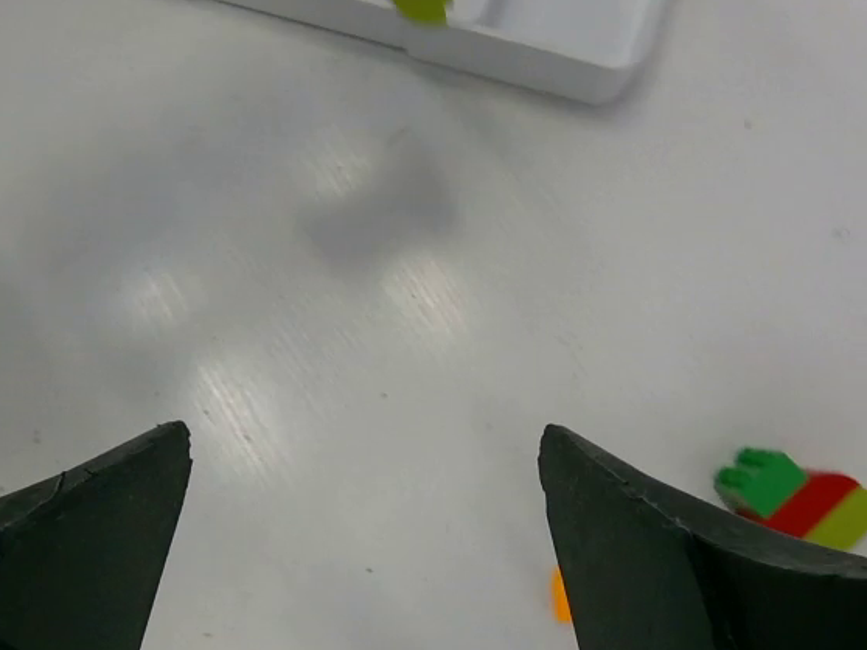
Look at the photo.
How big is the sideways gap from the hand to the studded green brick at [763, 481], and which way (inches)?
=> It's 7.9 inches to the right.
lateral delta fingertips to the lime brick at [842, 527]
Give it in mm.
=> 238 millimetres to the right to line up with the lime brick at [842, 527].
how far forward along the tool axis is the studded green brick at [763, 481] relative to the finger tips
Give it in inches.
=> Around 2.9 inches to go.
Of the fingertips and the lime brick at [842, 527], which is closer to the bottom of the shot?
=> The lime brick at [842, 527] is nearer the bottom of the shot than the fingertips.
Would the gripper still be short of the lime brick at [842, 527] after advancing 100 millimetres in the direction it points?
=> No
